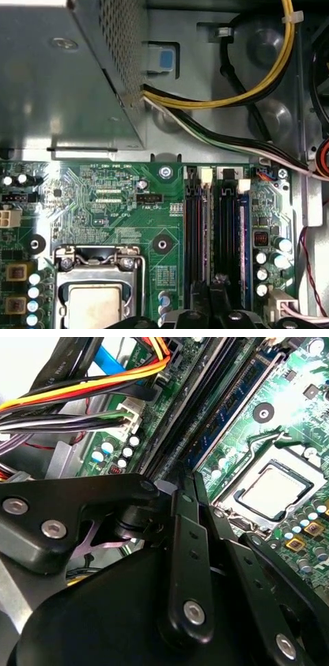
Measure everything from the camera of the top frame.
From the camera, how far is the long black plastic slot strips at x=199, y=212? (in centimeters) 18.6
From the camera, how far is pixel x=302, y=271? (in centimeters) 19.2
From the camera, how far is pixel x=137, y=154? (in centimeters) 20.3
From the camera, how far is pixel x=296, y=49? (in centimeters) 21.0
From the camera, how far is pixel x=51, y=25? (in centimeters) 6.1
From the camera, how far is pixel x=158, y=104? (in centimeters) 18.6
